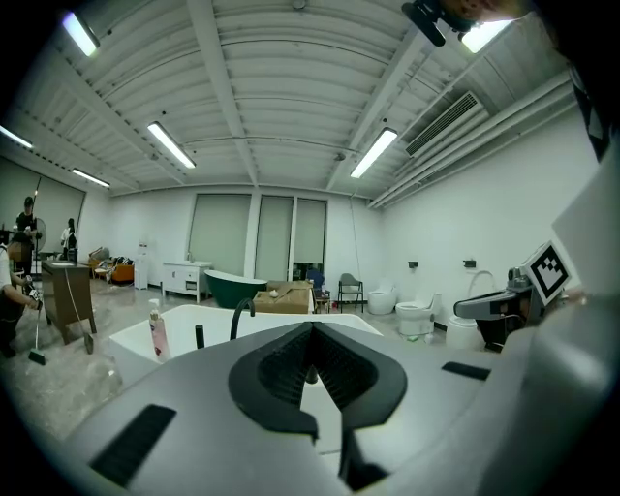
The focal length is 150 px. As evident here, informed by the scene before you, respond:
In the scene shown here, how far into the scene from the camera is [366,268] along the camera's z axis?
3.525 metres

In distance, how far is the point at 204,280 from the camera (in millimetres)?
2757

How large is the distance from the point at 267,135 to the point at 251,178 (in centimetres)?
115.5

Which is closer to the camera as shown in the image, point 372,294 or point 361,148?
point 361,148

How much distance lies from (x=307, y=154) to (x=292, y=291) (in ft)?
7.676

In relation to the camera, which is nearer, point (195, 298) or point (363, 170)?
point (363, 170)

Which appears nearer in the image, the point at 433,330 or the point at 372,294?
the point at 433,330

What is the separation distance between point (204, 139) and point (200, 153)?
50.8cm

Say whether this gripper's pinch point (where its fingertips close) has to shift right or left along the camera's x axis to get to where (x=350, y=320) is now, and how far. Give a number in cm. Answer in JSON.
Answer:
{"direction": "right", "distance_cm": 32.4}

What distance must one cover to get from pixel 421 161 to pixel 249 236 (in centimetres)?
361.4

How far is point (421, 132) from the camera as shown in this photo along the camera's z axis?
1.450 metres

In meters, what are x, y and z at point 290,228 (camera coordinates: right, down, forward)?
(-0.447, -0.514, 3.495)

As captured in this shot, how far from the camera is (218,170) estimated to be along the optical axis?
109.18 inches

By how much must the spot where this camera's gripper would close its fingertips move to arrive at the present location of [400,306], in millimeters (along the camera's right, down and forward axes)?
(1349, 794, 1772)

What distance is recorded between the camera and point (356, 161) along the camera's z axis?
2.441 metres

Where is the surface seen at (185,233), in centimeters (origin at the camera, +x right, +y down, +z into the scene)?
(-302.8, -38.2, 298.2)

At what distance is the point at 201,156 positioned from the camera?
2238mm

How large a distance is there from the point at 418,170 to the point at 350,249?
2.213 metres

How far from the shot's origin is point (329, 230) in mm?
3488

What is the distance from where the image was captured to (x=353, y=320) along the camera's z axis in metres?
1.078

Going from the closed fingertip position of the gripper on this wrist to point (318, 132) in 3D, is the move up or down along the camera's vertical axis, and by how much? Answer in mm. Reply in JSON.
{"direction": "up", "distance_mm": 1814}

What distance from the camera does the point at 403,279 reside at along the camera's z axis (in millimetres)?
2817

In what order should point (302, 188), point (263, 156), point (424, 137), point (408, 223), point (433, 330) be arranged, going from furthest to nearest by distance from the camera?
point (302, 188), point (408, 223), point (263, 156), point (433, 330), point (424, 137)

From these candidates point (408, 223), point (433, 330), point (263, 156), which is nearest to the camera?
point (433, 330)

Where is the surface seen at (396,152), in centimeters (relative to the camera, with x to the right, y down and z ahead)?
(149.6, -165.0, 200.7)

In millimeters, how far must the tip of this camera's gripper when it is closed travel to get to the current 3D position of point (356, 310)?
3251

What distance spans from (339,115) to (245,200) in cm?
274.8
